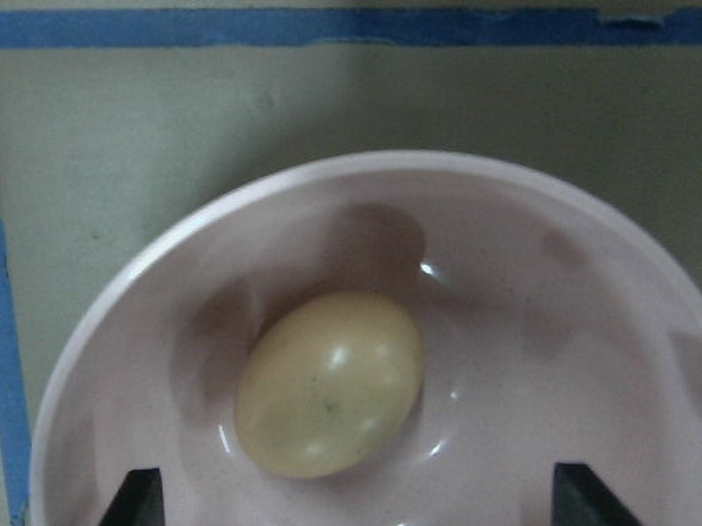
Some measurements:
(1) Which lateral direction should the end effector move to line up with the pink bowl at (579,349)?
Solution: right
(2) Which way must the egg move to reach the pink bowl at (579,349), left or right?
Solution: right
